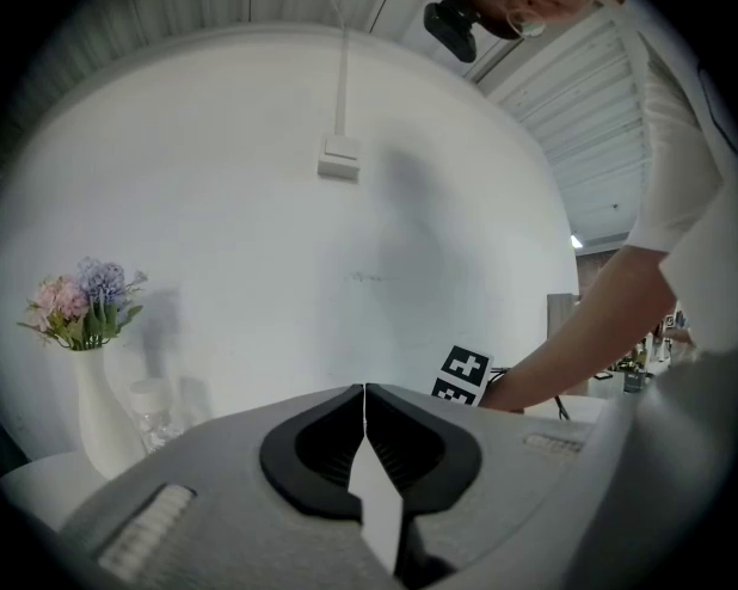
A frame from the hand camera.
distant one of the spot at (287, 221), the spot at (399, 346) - The spot at (399, 346)
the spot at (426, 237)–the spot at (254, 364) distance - 46.1 centimetres
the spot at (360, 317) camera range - 35.2 centimetres
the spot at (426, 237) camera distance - 42.0 centimetres
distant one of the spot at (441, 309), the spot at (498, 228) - The spot at (498, 228)
